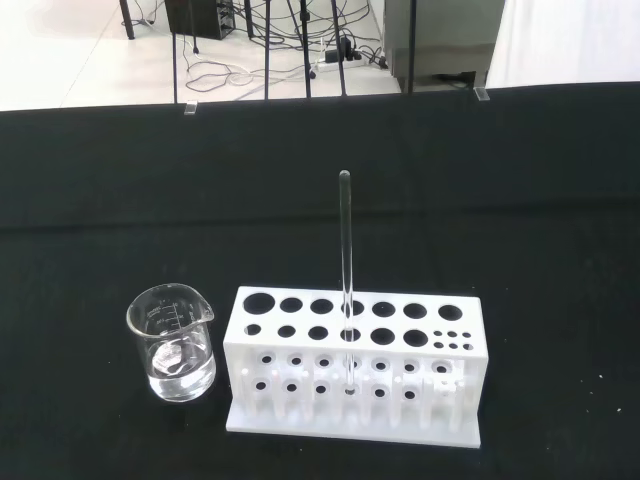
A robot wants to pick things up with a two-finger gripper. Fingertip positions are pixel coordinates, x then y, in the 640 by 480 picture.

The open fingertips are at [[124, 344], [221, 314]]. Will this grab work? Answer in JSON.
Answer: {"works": true}

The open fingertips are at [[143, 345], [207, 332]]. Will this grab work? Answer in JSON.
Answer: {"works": false, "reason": "too_narrow"}

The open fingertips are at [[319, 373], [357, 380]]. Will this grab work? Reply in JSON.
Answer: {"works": false, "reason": "slips"}

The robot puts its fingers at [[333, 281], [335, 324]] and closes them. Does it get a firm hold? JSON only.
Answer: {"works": false, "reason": "finger_hits_object"}

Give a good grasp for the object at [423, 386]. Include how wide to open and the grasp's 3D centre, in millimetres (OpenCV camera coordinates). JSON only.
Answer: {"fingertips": [[355, 220], [357, 195]], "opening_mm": 31, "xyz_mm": [25, -25, 462]}

